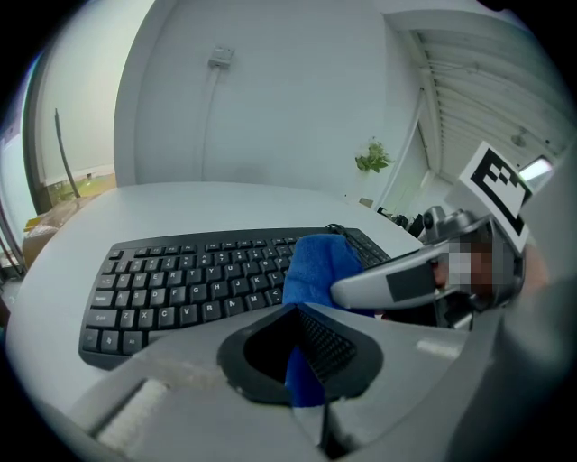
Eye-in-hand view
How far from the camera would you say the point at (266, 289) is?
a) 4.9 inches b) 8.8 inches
a
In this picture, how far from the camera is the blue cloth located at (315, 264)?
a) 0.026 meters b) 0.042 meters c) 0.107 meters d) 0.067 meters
c
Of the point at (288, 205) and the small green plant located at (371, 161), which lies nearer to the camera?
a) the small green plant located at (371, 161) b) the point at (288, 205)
b
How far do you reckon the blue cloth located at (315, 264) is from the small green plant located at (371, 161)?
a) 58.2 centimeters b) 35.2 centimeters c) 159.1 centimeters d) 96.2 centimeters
a
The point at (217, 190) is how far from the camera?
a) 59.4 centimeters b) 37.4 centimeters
b
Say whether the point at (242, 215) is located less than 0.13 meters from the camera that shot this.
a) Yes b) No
b
